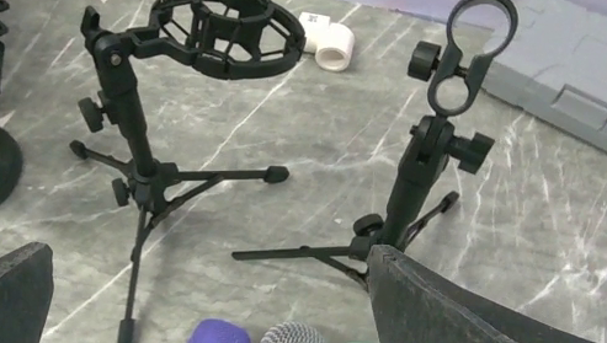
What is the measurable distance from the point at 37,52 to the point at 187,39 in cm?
31.6

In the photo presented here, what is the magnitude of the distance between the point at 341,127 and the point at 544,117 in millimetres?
183

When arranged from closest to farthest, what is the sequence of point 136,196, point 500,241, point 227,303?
point 136,196 < point 227,303 < point 500,241

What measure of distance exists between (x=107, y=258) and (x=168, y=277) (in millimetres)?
54

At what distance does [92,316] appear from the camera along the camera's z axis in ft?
1.285

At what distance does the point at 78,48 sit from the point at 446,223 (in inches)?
16.17

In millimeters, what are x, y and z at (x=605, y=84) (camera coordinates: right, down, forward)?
(254, -74, 495)

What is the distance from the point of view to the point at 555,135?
20.56 inches

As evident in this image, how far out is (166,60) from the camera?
549mm

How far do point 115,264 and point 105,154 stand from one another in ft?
0.378

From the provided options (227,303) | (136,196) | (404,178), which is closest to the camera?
(404,178)

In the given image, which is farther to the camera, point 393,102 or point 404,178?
point 393,102

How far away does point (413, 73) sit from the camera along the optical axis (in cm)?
26.3

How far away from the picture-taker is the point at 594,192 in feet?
1.606

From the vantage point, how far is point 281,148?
19.46 inches

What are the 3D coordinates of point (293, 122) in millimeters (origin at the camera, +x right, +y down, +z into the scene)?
(-11, -46, 513)

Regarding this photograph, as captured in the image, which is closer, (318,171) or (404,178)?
(404,178)

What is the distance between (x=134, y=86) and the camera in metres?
0.310

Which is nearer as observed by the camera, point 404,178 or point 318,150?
point 404,178

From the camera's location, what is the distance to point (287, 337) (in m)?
0.349

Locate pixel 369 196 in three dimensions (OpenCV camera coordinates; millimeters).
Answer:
(55, 21, 472)

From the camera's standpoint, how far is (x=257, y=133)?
0.502 m

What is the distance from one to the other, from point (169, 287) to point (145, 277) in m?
0.021
